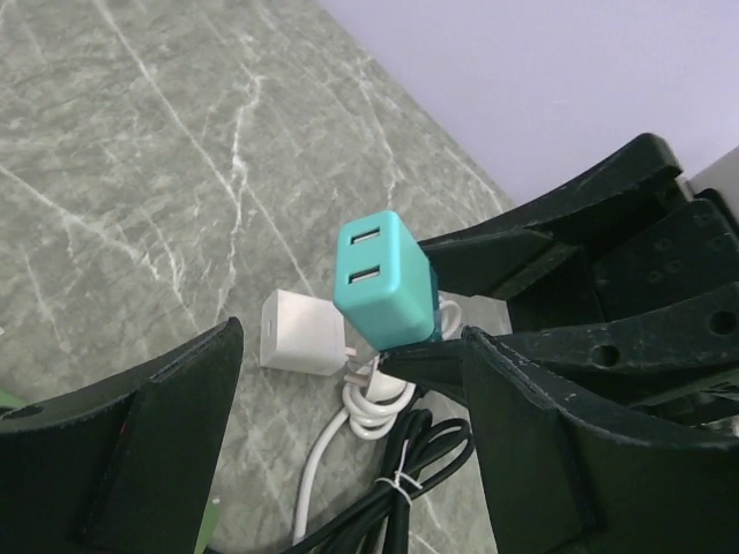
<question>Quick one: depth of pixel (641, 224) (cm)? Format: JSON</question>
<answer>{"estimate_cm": 18.4}</answer>
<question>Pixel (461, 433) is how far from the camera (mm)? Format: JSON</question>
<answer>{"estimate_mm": 360}</answer>
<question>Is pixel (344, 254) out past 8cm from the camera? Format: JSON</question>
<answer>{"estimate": true}</answer>
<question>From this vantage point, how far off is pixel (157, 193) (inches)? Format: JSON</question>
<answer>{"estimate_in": 13.9}</answer>
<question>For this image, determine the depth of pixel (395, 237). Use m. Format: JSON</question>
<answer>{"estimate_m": 0.160}</answer>
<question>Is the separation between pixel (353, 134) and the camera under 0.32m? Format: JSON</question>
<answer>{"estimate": false}</answer>
